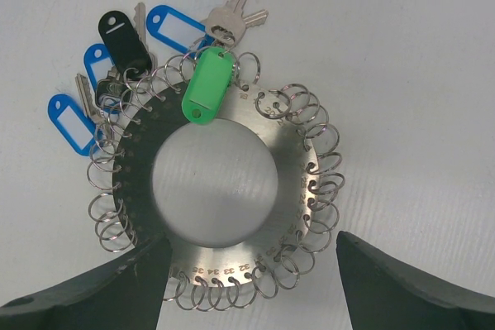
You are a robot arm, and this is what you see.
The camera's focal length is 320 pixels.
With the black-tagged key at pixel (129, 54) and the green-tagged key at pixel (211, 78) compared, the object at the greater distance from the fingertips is the black-tagged key.
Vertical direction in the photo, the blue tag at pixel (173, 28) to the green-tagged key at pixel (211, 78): down.
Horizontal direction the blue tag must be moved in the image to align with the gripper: right.
